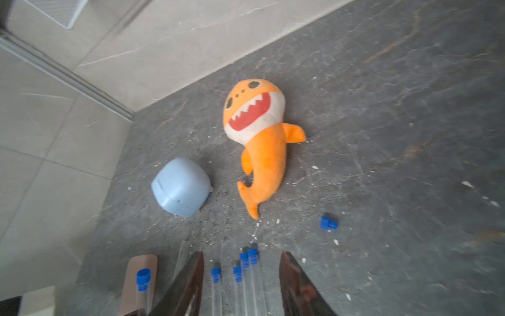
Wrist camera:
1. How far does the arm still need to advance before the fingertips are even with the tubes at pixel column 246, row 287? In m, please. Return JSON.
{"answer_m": 0.101}
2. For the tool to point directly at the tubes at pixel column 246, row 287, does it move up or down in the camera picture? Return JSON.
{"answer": "down"}
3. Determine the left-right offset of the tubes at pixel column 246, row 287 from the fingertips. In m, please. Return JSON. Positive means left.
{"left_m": -0.004}
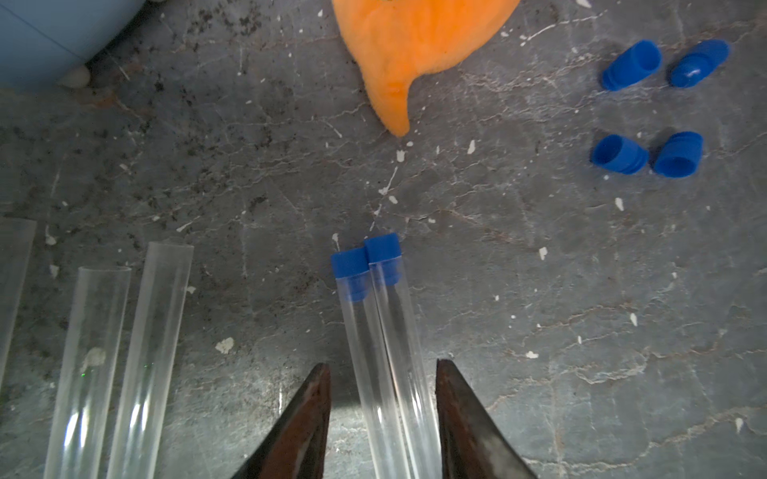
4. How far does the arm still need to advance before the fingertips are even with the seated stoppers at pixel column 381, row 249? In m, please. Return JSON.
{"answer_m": 0.037}
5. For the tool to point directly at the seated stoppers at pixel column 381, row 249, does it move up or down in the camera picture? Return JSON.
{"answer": "up"}
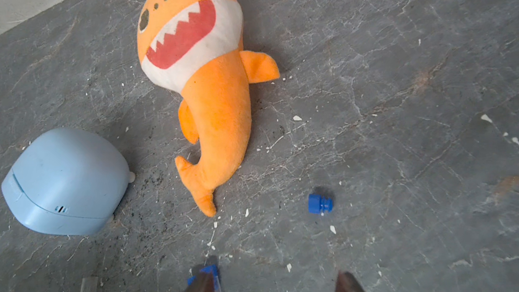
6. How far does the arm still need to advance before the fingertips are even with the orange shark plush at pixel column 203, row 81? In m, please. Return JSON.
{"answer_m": 0.185}
